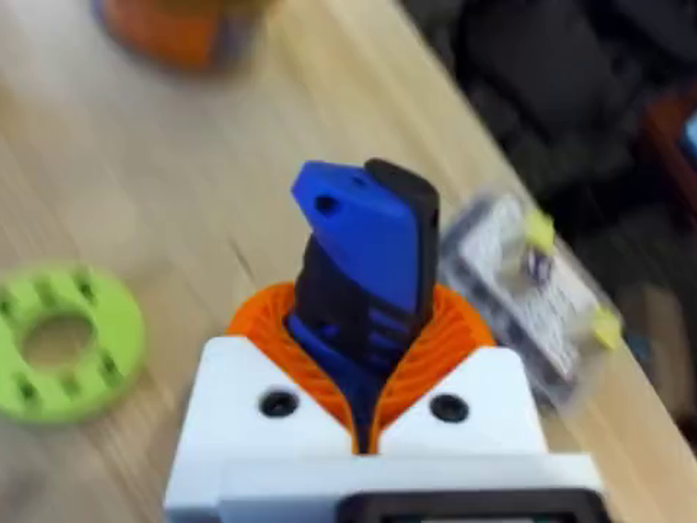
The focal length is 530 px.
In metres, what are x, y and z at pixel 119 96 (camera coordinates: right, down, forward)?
(-0.170, -0.123, 0.391)

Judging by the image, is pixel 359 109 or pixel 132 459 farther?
pixel 359 109

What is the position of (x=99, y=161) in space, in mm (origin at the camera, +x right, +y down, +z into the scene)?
(-173, -69, 367)

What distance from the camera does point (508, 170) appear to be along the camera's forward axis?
1.854 ft

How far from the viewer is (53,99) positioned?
1.202 feet

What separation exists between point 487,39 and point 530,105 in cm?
19.5

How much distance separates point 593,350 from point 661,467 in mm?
182

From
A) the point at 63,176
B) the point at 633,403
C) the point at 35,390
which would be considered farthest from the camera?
the point at 633,403

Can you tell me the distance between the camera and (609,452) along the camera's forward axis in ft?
1.673

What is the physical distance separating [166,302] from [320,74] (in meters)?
0.258

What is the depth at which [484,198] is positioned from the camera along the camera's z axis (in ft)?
1.700

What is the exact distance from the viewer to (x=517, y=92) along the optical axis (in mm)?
1313

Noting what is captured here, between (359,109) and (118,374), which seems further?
(359,109)

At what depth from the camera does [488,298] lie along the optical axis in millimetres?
450

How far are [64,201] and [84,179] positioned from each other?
21mm

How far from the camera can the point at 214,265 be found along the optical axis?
0.378 meters

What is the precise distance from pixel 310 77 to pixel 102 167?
0.204m

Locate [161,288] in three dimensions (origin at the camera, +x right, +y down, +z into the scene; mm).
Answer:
(-125, 18, 355)

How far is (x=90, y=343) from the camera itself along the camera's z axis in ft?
1.043

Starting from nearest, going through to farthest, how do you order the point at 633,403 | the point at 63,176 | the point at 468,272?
the point at 63,176
the point at 468,272
the point at 633,403

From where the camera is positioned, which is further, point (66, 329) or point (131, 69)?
point (131, 69)

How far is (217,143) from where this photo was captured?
0.415 meters

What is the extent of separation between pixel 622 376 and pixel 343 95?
39.8 cm
